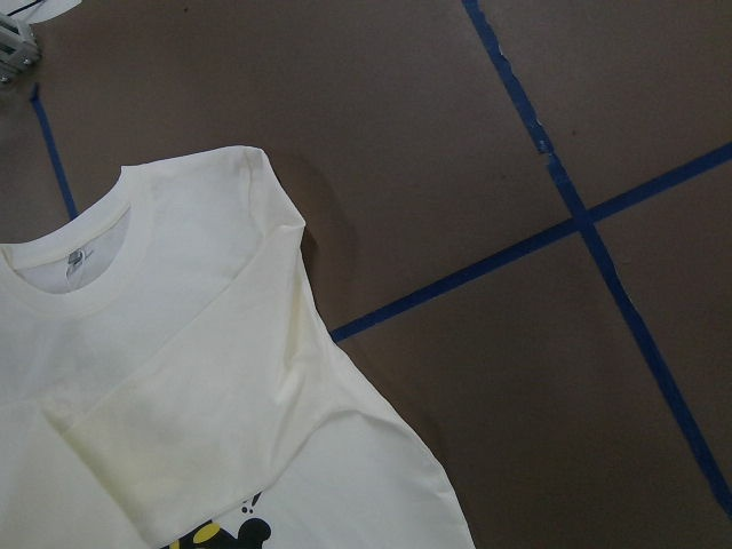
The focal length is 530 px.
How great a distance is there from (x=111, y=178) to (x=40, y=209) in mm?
91

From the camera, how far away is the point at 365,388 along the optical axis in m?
0.387

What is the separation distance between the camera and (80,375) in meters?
0.489

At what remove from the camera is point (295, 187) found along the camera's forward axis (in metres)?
0.430

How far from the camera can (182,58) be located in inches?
18.73

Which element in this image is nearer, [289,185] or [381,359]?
[381,359]

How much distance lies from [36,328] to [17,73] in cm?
25.8

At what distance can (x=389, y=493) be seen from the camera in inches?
15.22

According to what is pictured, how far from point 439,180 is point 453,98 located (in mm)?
61

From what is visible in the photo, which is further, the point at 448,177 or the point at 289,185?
the point at 289,185

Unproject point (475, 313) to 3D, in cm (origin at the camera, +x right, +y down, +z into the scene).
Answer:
(7.7, 2.9, 37.8)

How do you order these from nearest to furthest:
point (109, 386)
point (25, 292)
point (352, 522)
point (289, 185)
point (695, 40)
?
point (695, 40)
point (352, 522)
point (289, 185)
point (109, 386)
point (25, 292)

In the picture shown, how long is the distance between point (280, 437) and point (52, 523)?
25.8 cm

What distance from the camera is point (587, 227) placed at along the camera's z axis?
35.8 cm

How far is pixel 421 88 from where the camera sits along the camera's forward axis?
40.2cm

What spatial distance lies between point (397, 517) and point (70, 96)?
487mm

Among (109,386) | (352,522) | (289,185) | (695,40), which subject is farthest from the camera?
(109,386)

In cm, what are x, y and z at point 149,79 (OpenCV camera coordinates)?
(-20.1, -17.8, 48.7)

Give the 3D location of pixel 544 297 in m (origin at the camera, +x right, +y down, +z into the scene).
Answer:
(0.122, 0.017, 0.364)

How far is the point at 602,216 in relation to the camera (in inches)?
13.99

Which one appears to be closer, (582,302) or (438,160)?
(582,302)

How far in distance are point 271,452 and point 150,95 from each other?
1.101ft

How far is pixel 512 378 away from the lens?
367 millimetres
